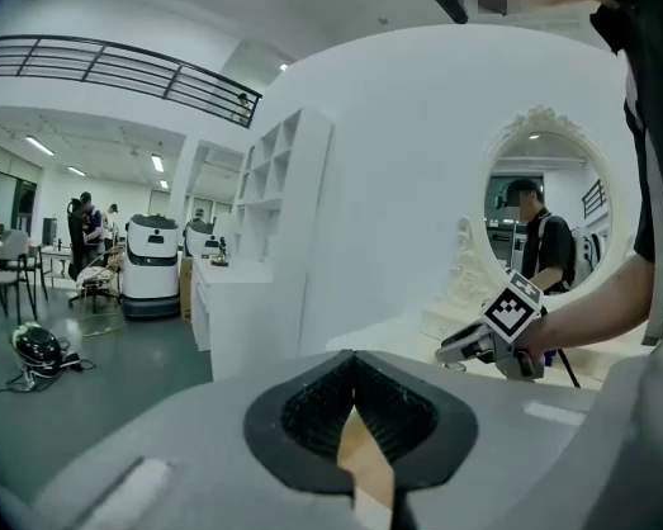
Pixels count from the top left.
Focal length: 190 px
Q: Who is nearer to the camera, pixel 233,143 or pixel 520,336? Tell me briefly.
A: Looks like pixel 520,336.
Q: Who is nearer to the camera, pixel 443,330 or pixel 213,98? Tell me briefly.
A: Looks like pixel 443,330.
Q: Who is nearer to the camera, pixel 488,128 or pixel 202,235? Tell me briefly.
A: Looks like pixel 488,128.
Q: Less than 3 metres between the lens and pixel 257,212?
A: yes
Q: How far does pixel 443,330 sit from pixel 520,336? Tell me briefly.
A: Approximately 0.35 metres.
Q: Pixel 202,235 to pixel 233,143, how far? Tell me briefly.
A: Looks like 1.83 metres.
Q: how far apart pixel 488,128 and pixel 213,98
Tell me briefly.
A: The distance is about 4.16 metres.
